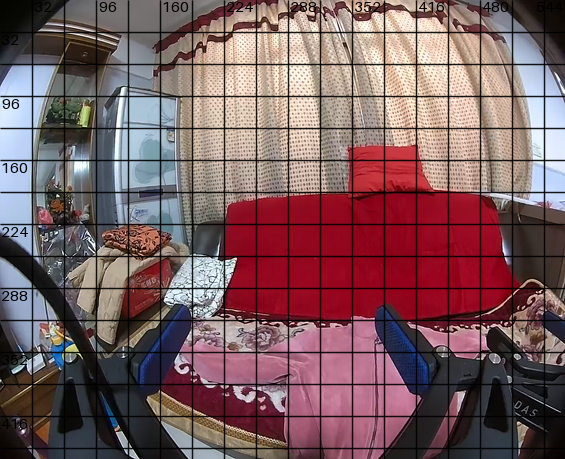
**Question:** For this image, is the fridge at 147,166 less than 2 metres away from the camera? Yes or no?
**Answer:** yes

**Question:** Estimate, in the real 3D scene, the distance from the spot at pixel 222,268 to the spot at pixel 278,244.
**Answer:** about 0.298 metres

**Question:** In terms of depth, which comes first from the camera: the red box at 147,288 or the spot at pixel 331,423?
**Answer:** the spot at pixel 331,423

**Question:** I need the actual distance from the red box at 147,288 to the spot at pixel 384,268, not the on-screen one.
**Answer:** about 0.945 metres

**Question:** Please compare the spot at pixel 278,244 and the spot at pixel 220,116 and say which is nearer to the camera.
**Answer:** the spot at pixel 278,244

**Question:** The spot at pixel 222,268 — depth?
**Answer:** about 1.014 metres

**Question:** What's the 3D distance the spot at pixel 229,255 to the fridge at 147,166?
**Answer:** about 0.773 metres

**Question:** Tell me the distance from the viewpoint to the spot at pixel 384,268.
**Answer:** about 0.769 metres

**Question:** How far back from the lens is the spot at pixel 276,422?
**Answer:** about 0.333 metres

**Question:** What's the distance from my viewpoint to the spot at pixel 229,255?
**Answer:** about 1.045 metres

